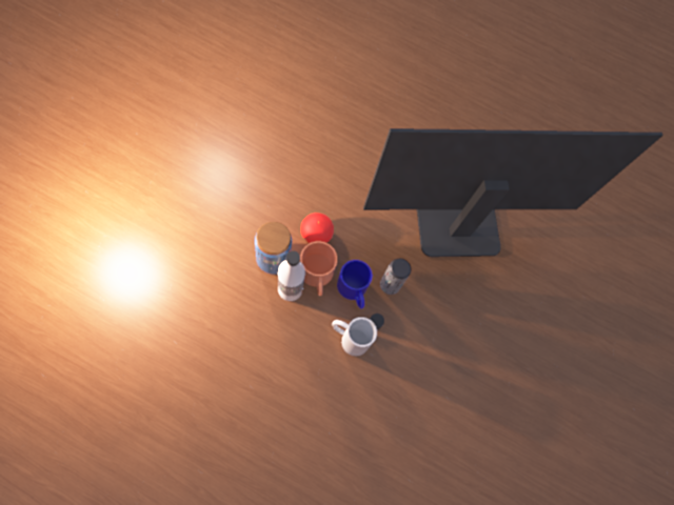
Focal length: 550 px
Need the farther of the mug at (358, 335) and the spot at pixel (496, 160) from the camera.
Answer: the mug at (358, 335)
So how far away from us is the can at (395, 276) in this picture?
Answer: 1.30 metres
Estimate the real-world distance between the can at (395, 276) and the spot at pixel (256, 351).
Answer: 0.38 metres
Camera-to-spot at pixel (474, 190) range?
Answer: 1.30 metres
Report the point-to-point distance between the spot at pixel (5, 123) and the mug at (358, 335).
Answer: 1.10 metres
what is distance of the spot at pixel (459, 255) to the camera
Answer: 1.47 metres
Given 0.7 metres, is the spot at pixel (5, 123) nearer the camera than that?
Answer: no
